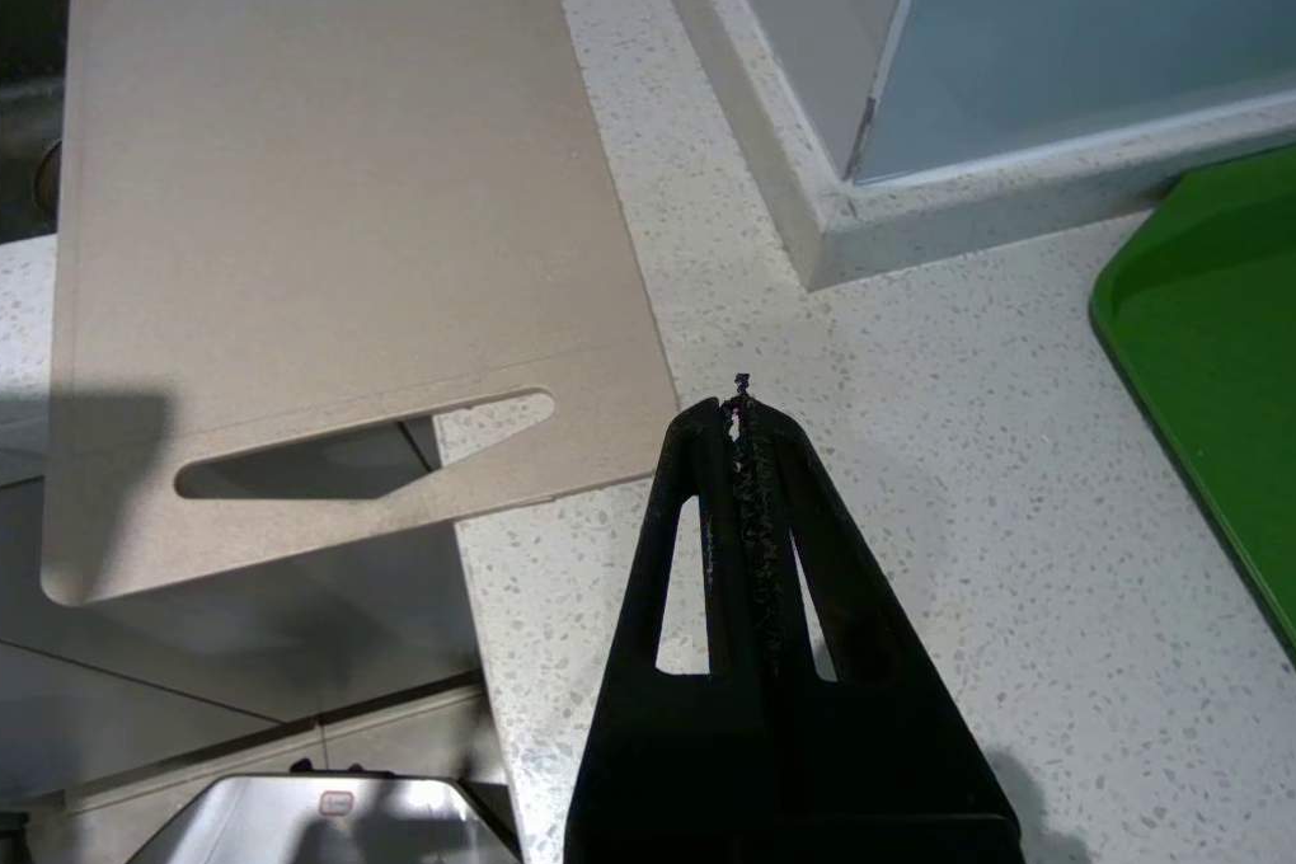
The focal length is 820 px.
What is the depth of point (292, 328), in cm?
32.7
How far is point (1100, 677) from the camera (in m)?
0.284
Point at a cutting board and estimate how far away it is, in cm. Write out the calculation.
Location: (347, 225)
Endpoints: (54, 301), (649, 301)
Size in pixels = 649 − 54 = 595 px
Real size ≈ 24.2 cm
Distance = focal length × real size / size in pixels = 820 × 24.2 / 595 = 33.4 cm
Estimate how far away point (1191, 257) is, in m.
0.353
